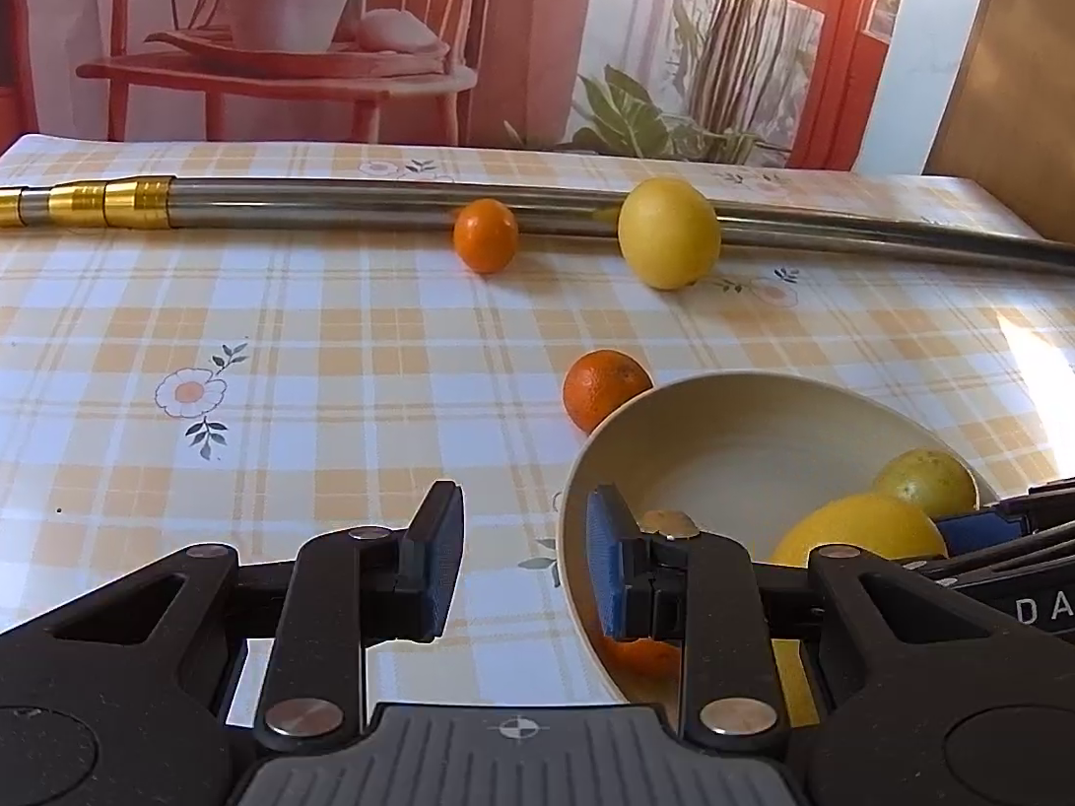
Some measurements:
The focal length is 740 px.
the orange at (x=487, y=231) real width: 3.3 cm
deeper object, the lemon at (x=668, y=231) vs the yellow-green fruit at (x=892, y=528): the lemon
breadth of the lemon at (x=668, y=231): 5.4 cm
